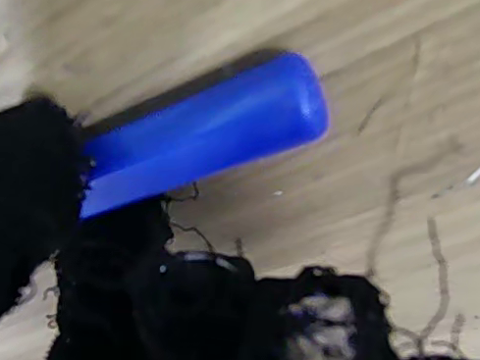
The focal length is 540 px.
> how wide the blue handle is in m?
0.014 metres
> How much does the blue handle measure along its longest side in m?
Best guess, 0.043 metres.
